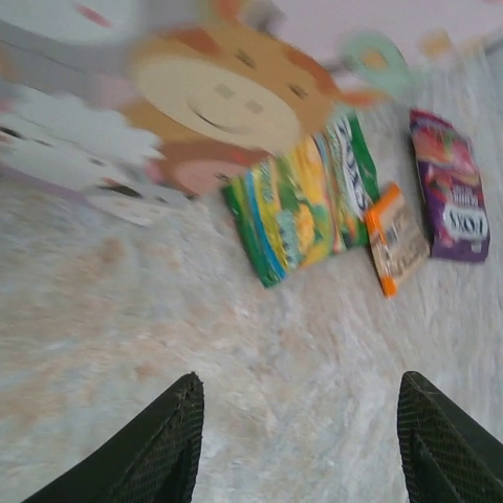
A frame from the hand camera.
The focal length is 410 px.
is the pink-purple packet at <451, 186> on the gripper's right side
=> yes
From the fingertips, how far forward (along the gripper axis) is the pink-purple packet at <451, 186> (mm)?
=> 359 mm
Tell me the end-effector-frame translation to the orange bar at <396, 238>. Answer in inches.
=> 3.3 in to the right, 3.1 in down, 9.9 in forward
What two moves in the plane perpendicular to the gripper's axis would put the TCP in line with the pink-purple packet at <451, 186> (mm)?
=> 166 mm to the right, 67 mm down
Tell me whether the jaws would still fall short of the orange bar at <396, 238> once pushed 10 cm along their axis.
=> yes
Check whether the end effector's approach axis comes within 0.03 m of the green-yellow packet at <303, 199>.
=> yes
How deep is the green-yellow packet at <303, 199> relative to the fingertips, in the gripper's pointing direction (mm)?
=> 184 mm
